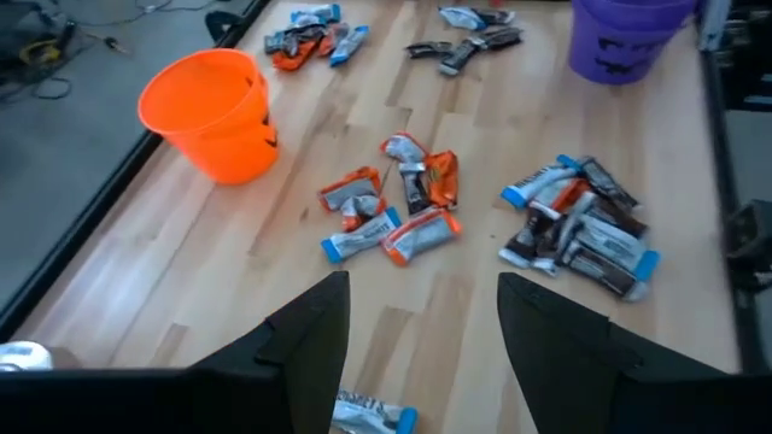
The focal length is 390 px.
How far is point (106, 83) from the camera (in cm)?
216.6
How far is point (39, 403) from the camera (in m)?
0.04
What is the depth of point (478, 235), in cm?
43.1
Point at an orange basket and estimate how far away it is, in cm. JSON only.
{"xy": [205, 97], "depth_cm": 51.7}
